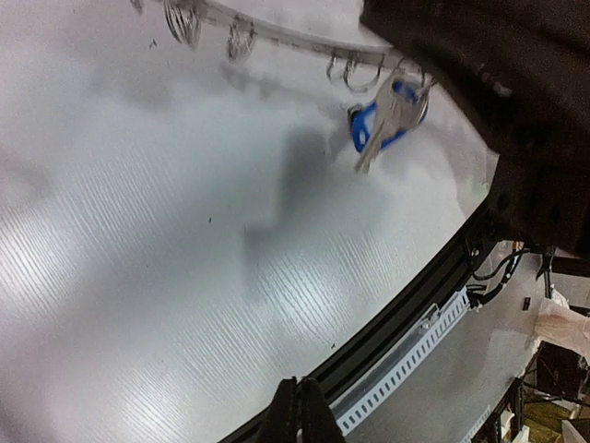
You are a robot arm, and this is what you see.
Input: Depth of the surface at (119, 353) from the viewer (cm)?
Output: 23.5
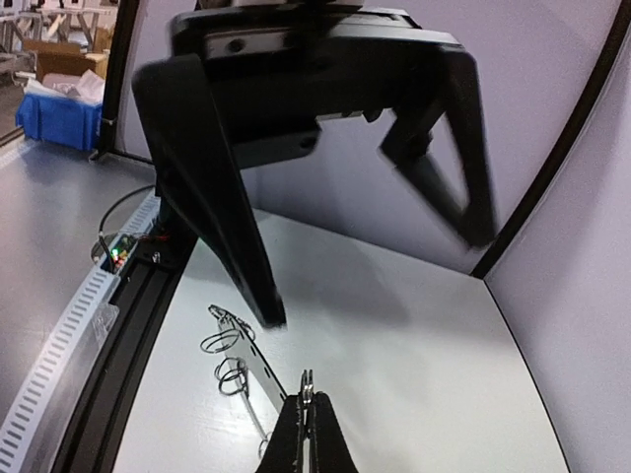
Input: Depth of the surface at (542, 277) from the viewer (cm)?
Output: 65.6
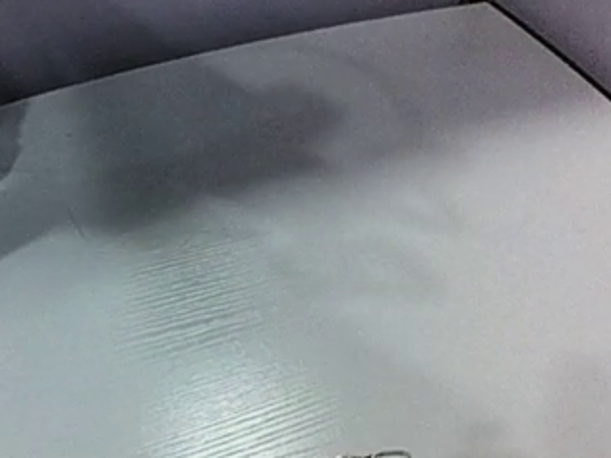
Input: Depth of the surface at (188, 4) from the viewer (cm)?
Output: 73.0
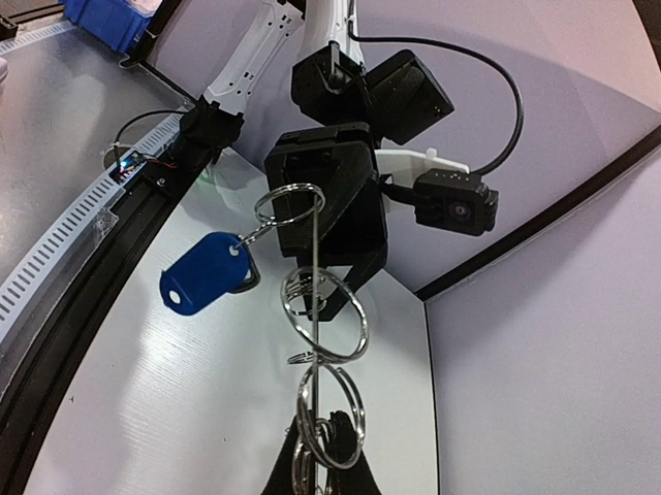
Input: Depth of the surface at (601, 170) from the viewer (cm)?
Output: 72.4
